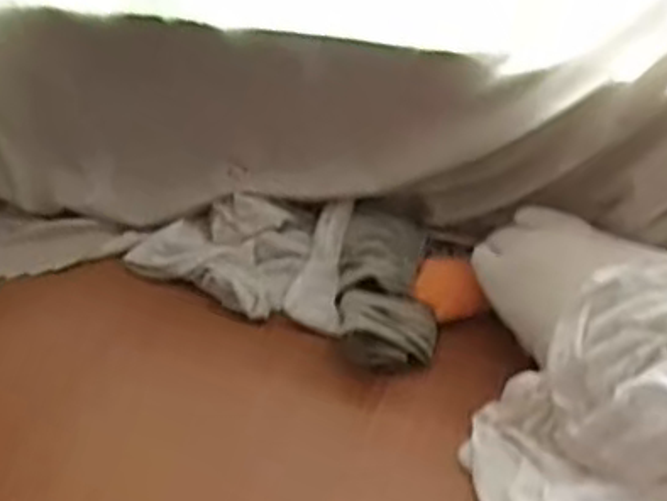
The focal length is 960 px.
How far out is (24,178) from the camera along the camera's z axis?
1571 mm

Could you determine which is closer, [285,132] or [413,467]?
[413,467]

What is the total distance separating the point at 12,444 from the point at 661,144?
0.90 m

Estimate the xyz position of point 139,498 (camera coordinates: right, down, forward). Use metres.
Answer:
(-0.227, 0.290, 1.123)

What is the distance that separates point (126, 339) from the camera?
4.393 ft

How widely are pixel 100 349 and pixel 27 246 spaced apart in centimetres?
28.6

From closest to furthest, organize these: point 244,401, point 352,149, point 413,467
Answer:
point 413,467
point 244,401
point 352,149

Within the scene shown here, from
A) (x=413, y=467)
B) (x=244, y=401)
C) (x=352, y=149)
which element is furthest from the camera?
(x=352, y=149)

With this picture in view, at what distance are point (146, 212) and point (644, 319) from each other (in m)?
0.82

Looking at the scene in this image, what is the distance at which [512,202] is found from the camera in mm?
1330

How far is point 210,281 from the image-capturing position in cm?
139.5

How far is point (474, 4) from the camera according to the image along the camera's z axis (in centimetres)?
127.8

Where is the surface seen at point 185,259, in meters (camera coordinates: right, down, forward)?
(-0.221, 0.014, 1.426)

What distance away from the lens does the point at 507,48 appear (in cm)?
126.7

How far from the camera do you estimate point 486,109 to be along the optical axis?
1.29 m

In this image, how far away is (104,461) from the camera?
1.17 m

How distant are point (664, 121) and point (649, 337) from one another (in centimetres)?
29.3

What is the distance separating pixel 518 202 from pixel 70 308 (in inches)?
25.93

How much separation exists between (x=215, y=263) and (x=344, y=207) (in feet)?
0.69

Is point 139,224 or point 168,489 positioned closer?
point 168,489

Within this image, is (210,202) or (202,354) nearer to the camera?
(202,354)

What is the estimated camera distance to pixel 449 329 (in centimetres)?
133.1

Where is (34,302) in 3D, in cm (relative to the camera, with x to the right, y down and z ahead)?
(-44.1, 7.6, 140.9)
